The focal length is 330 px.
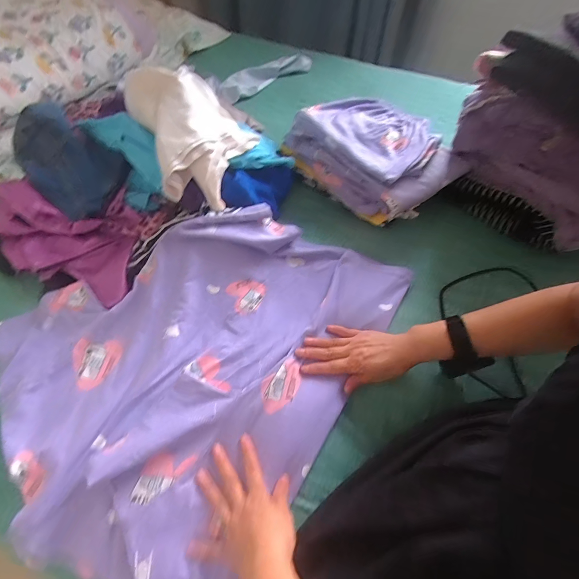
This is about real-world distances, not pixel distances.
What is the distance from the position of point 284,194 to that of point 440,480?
22.67 inches

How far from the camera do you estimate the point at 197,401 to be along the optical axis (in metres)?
0.470

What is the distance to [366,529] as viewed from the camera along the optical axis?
352 mm

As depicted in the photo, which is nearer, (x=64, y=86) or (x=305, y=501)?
(x=305, y=501)

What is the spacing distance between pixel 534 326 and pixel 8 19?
1194 mm

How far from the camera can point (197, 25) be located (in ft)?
3.825

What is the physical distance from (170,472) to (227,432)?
0.085 metres

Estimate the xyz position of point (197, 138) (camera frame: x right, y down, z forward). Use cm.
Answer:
(-14.7, -24.3, 53.3)

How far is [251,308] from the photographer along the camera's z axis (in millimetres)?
565

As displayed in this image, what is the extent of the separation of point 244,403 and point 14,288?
466 millimetres

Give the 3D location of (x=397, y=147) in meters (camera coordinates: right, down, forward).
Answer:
(0.219, -0.290, 0.675)

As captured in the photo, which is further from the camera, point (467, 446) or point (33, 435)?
point (33, 435)

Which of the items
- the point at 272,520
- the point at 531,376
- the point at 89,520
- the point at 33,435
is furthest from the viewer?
the point at 531,376

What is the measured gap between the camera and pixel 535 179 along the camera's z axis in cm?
60.5

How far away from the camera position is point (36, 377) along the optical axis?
49.0 cm

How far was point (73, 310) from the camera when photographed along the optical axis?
536 mm

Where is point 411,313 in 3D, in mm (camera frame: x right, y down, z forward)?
(207, 40, 562)

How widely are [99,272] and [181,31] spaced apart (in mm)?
1006

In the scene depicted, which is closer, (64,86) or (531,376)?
(531,376)

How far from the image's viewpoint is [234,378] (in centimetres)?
50.0

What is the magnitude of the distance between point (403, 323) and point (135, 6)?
1241 mm

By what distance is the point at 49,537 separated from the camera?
39.2 cm

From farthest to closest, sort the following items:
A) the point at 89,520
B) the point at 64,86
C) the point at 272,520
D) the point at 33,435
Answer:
the point at 64,86 → the point at 33,435 → the point at 89,520 → the point at 272,520
